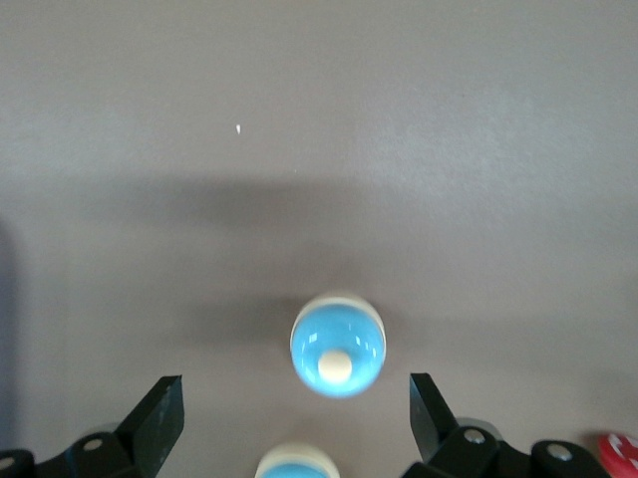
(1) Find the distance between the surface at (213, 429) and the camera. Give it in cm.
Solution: 28.0
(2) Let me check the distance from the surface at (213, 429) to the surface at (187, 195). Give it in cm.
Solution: 17.0
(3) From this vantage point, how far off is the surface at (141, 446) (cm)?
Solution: 11.5
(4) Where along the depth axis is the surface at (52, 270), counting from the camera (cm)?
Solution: 27.3
